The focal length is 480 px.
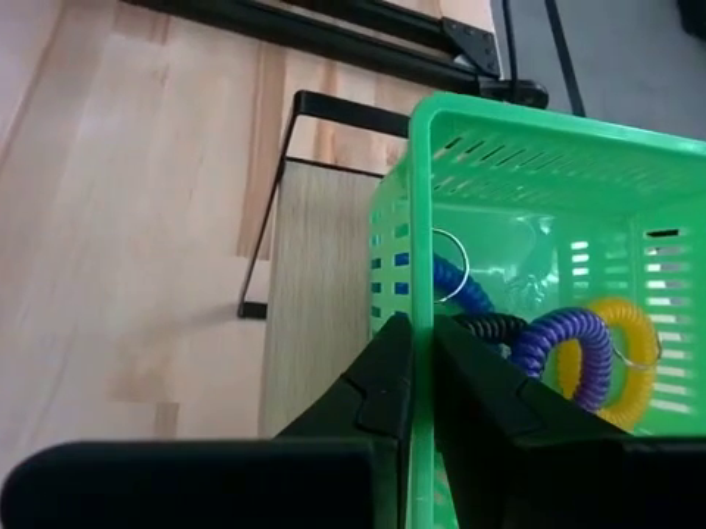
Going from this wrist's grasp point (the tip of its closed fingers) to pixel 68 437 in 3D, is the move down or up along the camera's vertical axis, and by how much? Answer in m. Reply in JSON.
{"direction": "down", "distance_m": 0.071}

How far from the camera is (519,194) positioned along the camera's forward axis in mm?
172

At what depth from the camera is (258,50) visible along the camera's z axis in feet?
1.335

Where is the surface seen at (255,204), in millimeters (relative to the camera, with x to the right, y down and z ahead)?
(-69, -42, 346)

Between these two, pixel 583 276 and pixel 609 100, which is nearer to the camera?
pixel 583 276

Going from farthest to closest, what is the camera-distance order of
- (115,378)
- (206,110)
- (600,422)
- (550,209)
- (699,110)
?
(699,110) → (206,110) → (115,378) → (550,209) → (600,422)

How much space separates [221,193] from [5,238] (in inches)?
4.97

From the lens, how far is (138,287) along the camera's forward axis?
0.298 metres

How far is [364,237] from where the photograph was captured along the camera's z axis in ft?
0.617

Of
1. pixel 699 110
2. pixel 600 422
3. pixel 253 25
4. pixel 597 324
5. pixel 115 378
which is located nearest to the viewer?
pixel 600 422

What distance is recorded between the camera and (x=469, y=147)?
134mm

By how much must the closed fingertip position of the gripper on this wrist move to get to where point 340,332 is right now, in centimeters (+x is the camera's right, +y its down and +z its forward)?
(-2.2, 0.5, 6.1)

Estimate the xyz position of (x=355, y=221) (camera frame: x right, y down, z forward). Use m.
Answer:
(0.001, -0.017, 0.190)

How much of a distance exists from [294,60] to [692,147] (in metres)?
0.346

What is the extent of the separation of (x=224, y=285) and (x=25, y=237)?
0.115 metres

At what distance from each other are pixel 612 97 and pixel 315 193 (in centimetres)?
227.9

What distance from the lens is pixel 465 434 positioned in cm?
7.5

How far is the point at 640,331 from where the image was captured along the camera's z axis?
0.177 metres

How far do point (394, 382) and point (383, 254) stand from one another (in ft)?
0.228

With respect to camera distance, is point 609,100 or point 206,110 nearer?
point 206,110

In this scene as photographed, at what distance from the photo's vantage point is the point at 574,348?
0.163 meters

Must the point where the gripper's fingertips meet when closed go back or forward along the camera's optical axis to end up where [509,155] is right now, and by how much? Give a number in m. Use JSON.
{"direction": "forward", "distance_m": 0.032}

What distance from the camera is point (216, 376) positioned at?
29.1 centimetres

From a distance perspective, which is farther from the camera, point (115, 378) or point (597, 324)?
point (115, 378)

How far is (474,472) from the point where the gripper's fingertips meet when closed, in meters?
0.039

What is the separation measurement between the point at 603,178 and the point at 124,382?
10.29 inches

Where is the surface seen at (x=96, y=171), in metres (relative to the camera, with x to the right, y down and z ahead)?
(-0.166, -0.061, 0.320)
